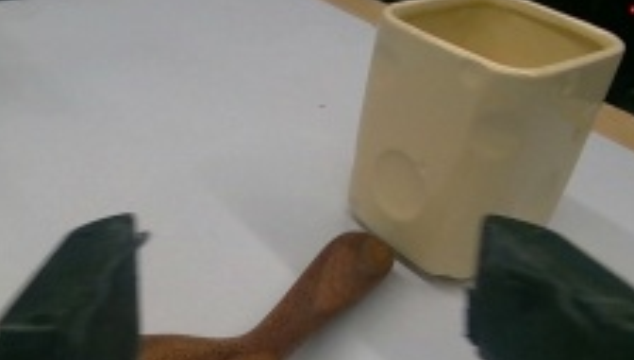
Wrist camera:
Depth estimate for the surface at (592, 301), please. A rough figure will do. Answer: about 7 centimetres
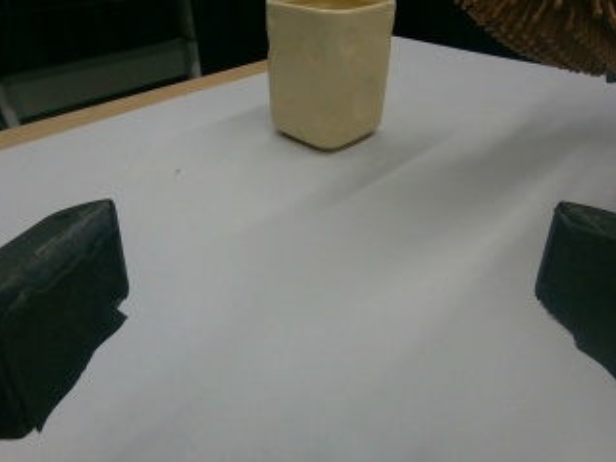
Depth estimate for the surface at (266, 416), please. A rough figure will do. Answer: about 17 centimetres
